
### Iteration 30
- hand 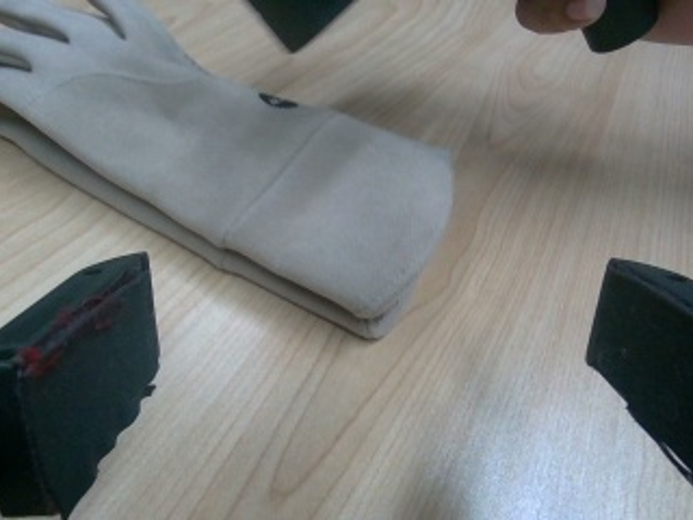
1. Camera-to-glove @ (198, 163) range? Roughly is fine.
The estimated depth of the glove @ (198, 163) from the camera is 168 millimetres.
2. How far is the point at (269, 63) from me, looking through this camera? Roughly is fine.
Relative to the camera, the point at (269, 63) sits at a depth of 273 millimetres.
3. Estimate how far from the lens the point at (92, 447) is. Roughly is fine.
The photo places the point at (92, 447) at a depth of 68 millimetres.
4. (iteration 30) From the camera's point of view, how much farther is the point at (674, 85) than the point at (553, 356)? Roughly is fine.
Along the viewing axis, the point at (674, 85) lies beyond the point at (553, 356) by 160 millimetres.

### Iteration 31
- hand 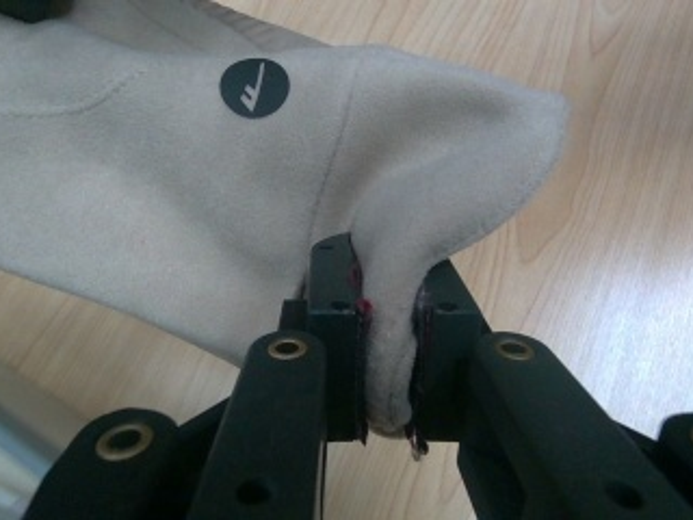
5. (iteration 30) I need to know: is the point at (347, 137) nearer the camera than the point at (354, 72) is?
yes
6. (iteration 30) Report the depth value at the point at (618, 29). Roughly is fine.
The camera sees the point at (618, 29) at a depth of 184 millimetres.
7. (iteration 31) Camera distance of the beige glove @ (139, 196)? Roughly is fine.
The range from the camera to the beige glove @ (139, 196) is 98 millimetres.
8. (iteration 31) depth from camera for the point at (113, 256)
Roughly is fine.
The camera is separated from the point at (113, 256) by 95 millimetres.
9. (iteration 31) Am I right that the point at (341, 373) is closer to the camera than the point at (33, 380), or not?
yes
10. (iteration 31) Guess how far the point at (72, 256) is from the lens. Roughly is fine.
From the look of it, the point at (72, 256) is 93 millimetres from the camera.
